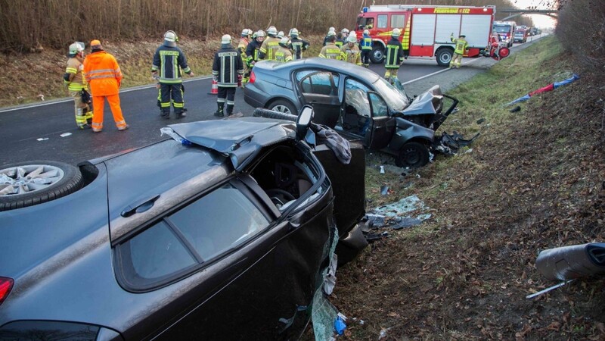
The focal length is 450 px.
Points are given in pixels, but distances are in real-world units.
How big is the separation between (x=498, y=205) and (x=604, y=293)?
1.89 metres

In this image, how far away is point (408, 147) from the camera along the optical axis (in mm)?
7414

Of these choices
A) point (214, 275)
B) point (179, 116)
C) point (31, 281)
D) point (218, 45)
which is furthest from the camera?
point (218, 45)

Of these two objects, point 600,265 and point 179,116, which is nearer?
point 600,265

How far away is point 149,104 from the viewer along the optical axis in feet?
36.1

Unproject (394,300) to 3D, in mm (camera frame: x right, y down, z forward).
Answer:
(773, 1091, 3803)

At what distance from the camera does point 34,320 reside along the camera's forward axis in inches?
68.4

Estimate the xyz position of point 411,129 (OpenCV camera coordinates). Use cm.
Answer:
(176, -65, 726)

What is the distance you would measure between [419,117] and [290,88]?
223 cm

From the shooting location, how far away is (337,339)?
3.41 m

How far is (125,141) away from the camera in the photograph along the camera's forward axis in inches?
311

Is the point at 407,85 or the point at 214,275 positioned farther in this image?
the point at 407,85

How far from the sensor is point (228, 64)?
378 inches

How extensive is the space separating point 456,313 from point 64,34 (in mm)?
15616

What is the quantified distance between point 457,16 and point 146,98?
18.1 m

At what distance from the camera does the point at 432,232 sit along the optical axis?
4746mm

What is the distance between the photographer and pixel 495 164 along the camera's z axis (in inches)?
245

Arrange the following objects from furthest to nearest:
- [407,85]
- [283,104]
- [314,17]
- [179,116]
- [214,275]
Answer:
[314,17]
[407,85]
[179,116]
[283,104]
[214,275]

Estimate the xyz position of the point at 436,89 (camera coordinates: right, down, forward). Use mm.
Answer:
(2467, -1494, 8305)

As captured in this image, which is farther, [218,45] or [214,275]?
[218,45]

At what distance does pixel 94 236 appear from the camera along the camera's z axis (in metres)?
2.07

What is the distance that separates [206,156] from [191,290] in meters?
0.99

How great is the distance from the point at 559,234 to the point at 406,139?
3.82 metres
